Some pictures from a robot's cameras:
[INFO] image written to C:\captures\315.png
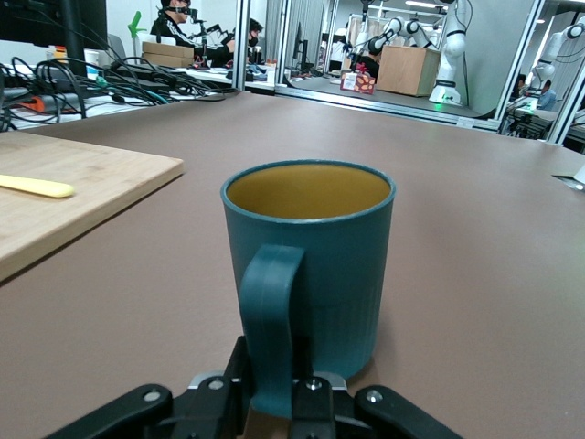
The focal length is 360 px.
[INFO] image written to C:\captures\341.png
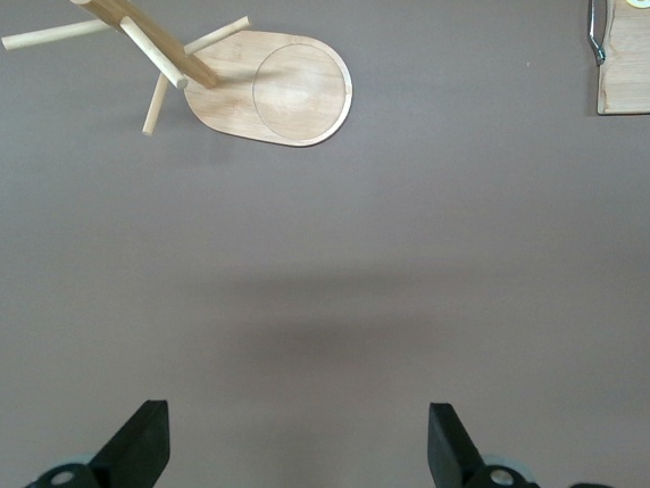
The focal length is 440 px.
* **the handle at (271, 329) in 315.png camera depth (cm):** 12.5
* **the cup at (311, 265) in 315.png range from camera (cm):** 14.2
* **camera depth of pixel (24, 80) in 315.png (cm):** 70.9
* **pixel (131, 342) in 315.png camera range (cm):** 19.1
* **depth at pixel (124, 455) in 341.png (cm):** 11.7
